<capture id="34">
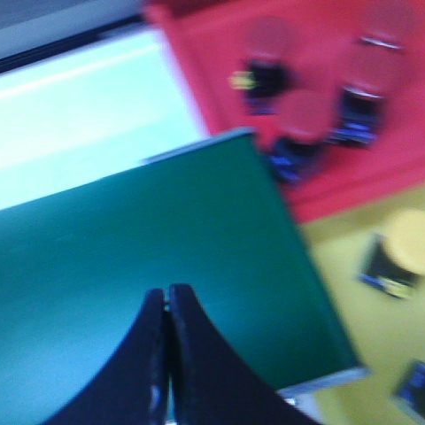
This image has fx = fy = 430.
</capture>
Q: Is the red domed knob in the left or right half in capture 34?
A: right
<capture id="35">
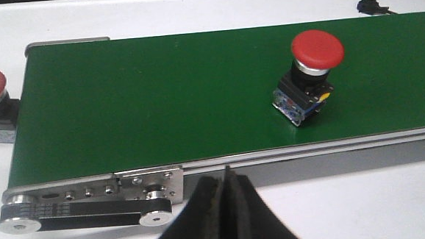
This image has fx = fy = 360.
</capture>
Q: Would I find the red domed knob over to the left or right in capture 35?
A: right
